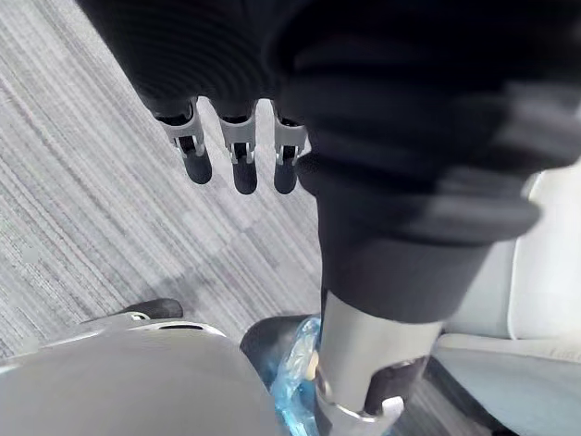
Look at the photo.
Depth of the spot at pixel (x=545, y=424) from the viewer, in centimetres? 60.2 cm
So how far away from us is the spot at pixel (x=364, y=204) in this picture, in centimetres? 5.8 cm
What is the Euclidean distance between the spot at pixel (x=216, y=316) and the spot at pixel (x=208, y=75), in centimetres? 58.5 cm
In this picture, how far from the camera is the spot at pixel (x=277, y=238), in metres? 0.689 m
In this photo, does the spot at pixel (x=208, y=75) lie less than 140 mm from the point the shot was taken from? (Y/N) Y
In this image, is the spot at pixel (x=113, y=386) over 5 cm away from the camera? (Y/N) Y
